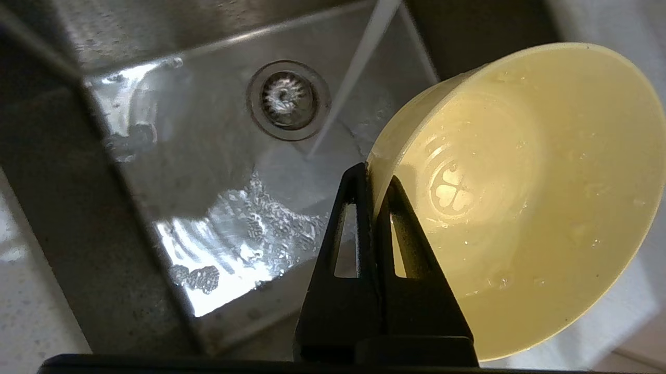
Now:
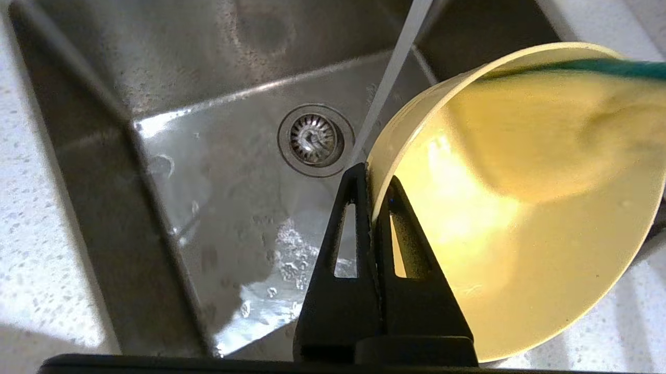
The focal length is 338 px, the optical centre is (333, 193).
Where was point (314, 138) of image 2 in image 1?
[287, 98]
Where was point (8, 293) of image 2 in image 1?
out of view
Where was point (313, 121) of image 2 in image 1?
[286, 79]
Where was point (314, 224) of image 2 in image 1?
[286, 189]
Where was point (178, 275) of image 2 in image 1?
[150, 243]
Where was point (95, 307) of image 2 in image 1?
[60, 307]
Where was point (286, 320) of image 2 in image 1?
[263, 279]
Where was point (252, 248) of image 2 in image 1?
[224, 215]
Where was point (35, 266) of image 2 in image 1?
out of view
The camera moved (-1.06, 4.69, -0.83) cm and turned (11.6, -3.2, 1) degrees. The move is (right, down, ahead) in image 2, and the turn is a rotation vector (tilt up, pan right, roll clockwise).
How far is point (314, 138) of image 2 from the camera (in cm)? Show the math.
Match in image 1: (287, 98)
Lens distortion: small
With the camera's turn undone = (287, 98) rotated by (-11.6, 3.2, -1) degrees = (306, 170)
Disparity in y = 170 - 138 = 32 px
Pixels from centre = 170 - 193 = -23 px
Depth = (focal length * move down - pixels from centre * move ahead) / disparity = (338 * 4.69 - (-23) * (-0.83)) / 32 = (1585.22 - 19.09) / 32 = 1566.13 / 32 = 48.9 cm
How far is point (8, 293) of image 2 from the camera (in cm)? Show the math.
Match in image 1: out of view, so can't triangulate
Estimated depth ~ 20.9 cm
